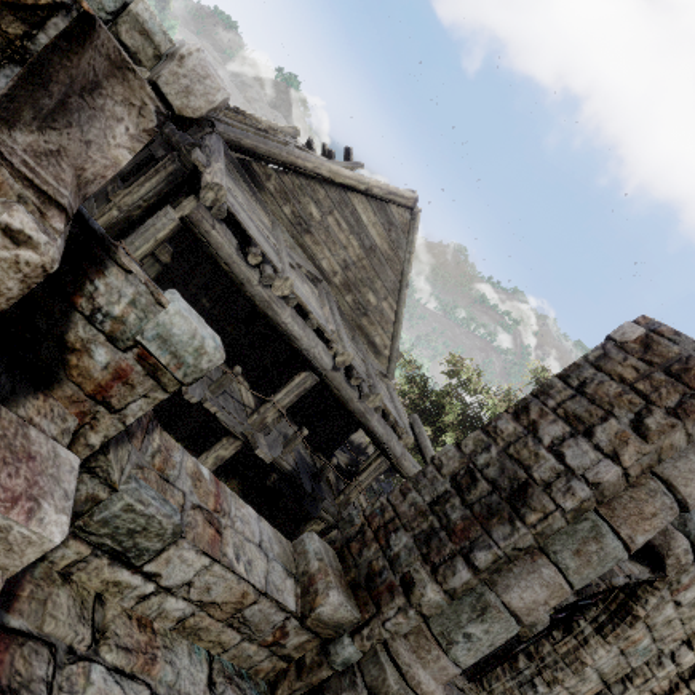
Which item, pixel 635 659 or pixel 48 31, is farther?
pixel 635 659

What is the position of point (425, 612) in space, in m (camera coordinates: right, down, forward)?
(0.72, 2.55, 5.02)

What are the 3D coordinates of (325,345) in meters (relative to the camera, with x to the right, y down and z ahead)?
(-0.54, -0.04, 10.91)

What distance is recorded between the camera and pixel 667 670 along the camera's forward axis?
8.15 metres

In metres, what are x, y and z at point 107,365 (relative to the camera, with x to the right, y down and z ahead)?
(-1.34, 0.10, 2.70)

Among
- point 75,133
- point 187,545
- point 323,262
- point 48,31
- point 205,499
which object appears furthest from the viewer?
point 323,262

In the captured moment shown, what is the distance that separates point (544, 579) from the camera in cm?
500

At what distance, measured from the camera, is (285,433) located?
12.7 metres

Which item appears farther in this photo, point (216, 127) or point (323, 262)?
point (323, 262)

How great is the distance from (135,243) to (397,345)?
861 centimetres

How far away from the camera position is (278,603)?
4.61 meters

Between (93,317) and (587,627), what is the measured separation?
805 cm

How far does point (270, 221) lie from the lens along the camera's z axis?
1114 centimetres

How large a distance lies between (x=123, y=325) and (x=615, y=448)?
14.9 feet

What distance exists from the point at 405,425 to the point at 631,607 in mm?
7365

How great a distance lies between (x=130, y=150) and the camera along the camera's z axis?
6.27ft

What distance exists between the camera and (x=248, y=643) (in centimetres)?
474

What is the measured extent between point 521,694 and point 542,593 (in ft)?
12.3

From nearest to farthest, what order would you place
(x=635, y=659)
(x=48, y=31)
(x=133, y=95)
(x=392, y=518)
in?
(x=48, y=31) → (x=133, y=95) → (x=392, y=518) → (x=635, y=659)

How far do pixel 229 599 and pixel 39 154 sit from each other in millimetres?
3985

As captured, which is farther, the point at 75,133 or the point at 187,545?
the point at 187,545

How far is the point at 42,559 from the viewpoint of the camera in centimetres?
348

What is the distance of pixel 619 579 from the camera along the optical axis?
6.63 m
